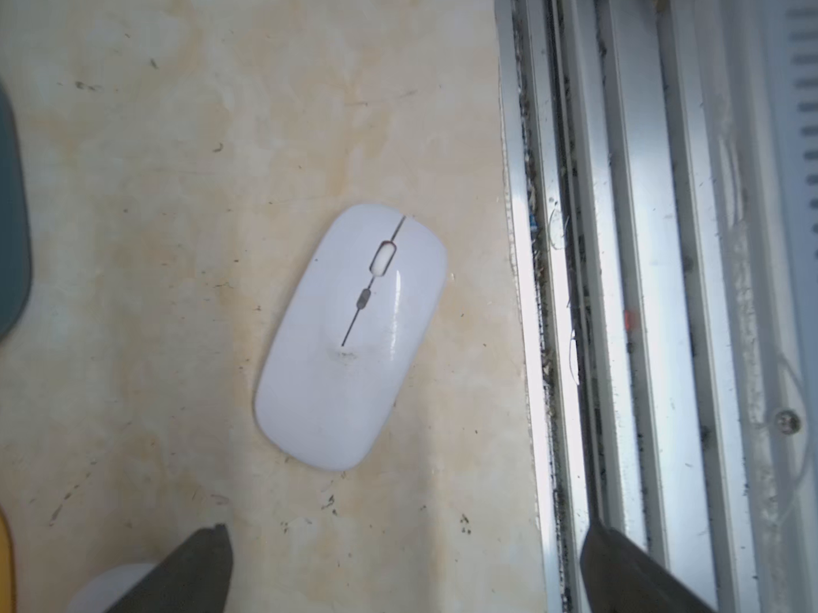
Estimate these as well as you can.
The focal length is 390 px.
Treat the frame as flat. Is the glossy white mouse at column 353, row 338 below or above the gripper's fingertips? Above
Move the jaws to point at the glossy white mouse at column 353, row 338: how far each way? Left: 0.018 m and up: 0.001 m
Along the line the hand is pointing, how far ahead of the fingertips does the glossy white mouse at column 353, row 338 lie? Roughly 0.089 m
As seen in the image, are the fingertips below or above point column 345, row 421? Below
